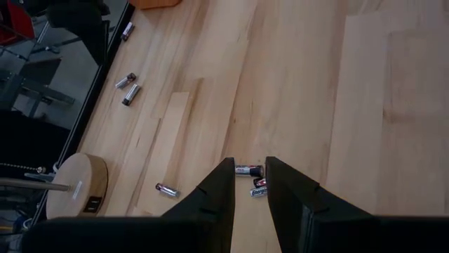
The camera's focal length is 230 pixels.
Q: If this image were projected onto a thin translucent screen, which side of the silvery battery at <259, 192> would the silver battery at <135, 90> seem to be on, right or left, to someone standing behind the screen?
A: right
Q: Is the claim 'the silvery battery at <259, 192> is nearer the camera than the silver battery at <135, 90>' true?
A: yes
Q: Suppose the silver battery at <135, 90> is to be moved into the silvery battery at <259, 192>'s column of the photo. Is the needed shift toward the right?
A: yes
Q: Cutting away the image from the top down, is the silvery battery at <259, 192> gone before the silver battery at <135, 90>?
A: no
Q: Would a camera move just long enough to touch the silvery battery at <259, 192> be too short to touch the silver battery at <135, 90>?
A: yes
